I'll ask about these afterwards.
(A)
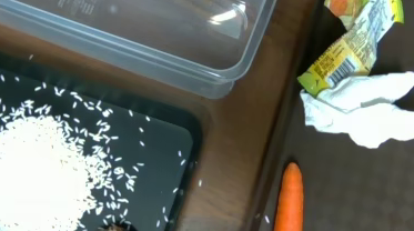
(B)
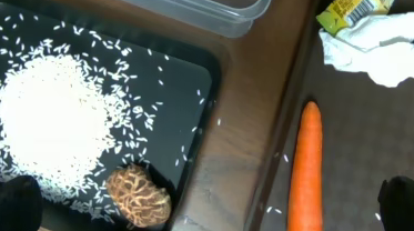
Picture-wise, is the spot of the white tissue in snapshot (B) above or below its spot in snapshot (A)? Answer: above
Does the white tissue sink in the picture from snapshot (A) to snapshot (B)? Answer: no
